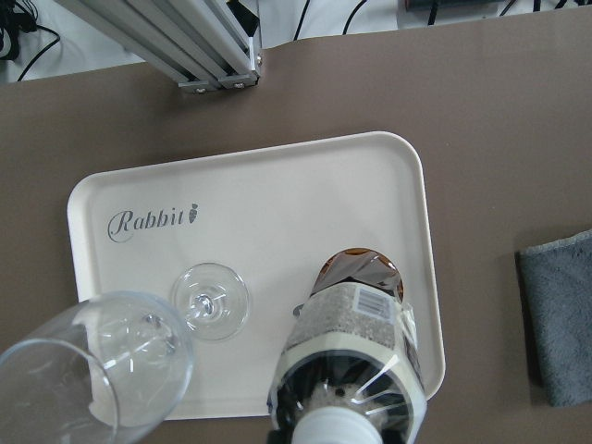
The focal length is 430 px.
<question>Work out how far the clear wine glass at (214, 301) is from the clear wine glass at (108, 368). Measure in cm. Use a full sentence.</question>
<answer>As the crow flies, the clear wine glass at (214, 301) to the clear wine glass at (108, 368) is 19.2 centimeters.</answer>
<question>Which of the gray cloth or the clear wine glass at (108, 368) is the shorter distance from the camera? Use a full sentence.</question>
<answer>Between the gray cloth and the clear wine glass at (108, 368), the one closer to the camera is the clear wine glass.</answer>
